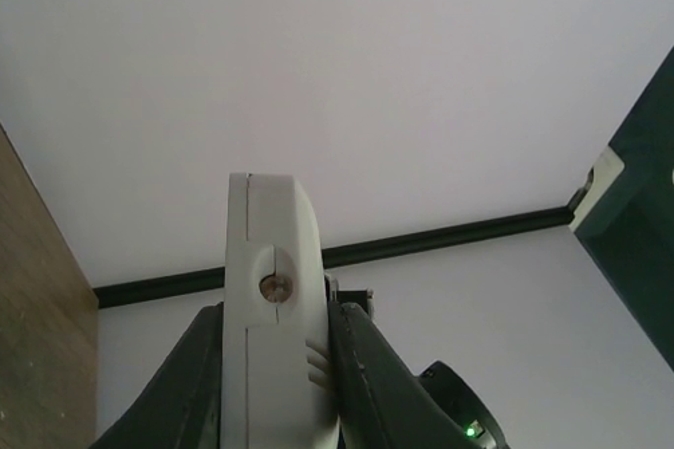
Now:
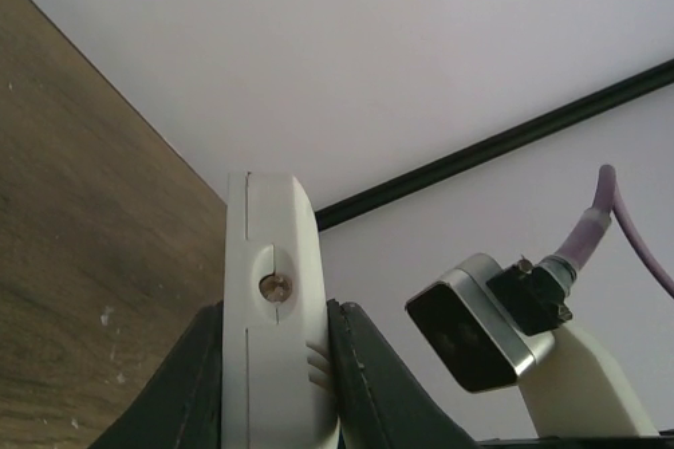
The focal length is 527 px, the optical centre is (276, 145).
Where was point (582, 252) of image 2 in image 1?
hidden
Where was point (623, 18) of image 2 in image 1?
[473, 172]
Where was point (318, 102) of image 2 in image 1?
[194, 172]
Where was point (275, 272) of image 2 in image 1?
moved
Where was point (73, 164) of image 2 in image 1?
out of view
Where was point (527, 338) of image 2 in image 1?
out of view
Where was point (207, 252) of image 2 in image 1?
[33, 299]
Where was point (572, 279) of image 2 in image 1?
hidden
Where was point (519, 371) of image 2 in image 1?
out of view
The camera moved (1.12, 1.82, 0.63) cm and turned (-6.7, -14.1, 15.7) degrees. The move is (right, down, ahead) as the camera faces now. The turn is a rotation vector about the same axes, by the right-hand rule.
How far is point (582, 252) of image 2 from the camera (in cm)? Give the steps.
Match in image 1: hidden, so can't triangulate
Depth by eye ≈ 18.5 cm
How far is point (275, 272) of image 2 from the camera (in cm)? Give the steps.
Match in image 1: it moved, so can't triangulate
Depth by eye ≈ 8.7 cm
